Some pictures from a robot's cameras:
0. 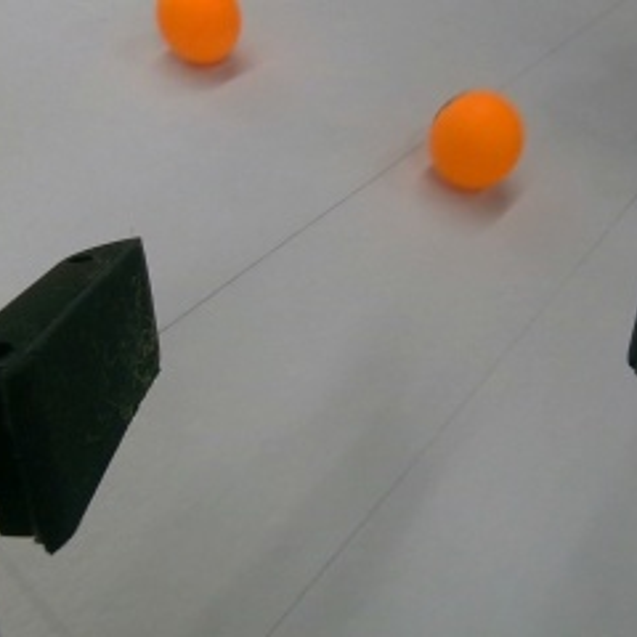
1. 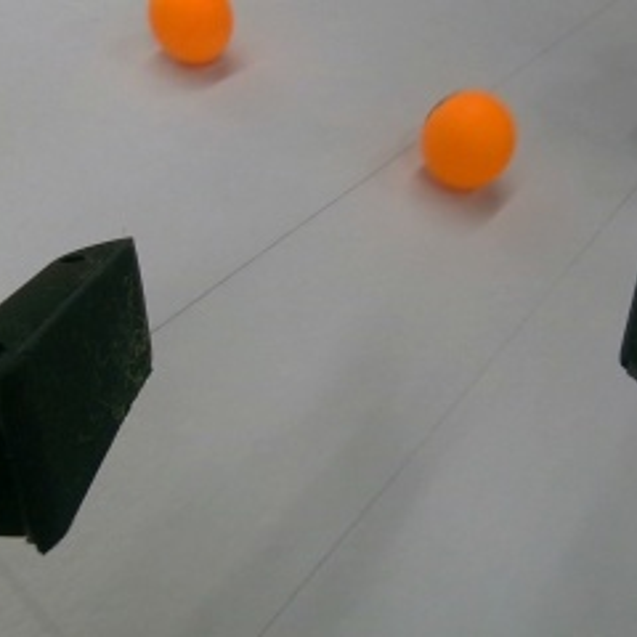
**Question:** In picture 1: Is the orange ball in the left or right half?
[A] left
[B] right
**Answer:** B

